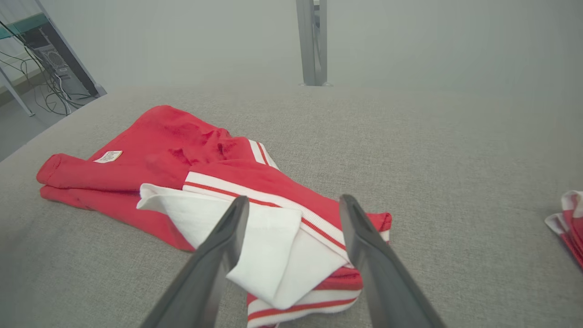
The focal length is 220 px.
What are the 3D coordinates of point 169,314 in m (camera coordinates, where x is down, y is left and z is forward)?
(0.033, 0.030, 0.055)

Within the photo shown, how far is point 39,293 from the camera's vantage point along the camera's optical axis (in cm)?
20.2

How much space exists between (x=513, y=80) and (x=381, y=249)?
71.0 centimetres

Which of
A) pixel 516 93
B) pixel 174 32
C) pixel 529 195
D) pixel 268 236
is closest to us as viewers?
pixel 268 236

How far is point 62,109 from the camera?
1.322m

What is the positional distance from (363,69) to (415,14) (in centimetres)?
16.1

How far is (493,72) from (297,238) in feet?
2.208

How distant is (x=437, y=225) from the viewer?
0.605 ft

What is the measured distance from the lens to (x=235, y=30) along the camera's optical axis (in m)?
0.635

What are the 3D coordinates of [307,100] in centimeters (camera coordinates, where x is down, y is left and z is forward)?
(-12.8, -2.7, 35.3)

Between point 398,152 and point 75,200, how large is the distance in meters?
0.370

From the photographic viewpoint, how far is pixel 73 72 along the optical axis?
1.173 m

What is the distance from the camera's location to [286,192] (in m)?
0.172

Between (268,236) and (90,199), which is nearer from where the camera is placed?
(268,236)

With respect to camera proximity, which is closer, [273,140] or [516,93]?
[273,140]

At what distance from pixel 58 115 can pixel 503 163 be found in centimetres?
202.5

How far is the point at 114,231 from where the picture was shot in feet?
0.741

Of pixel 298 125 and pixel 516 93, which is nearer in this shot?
pixel 298 125

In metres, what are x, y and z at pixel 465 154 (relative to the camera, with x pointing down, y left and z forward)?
(-0.030, -0.187, 0.236)

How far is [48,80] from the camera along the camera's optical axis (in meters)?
1.200

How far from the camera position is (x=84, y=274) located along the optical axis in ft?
0.673

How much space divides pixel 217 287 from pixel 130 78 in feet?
3.705

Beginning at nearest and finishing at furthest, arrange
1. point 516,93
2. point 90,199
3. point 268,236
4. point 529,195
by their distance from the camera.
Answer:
point 268,236
point 529,195
point 90,199
point 516,93
